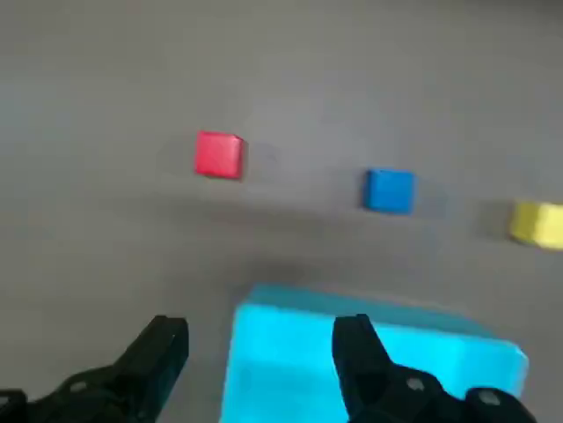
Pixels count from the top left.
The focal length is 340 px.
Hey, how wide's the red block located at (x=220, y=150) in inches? 2.1 in
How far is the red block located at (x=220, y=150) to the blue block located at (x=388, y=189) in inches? 8.0 in
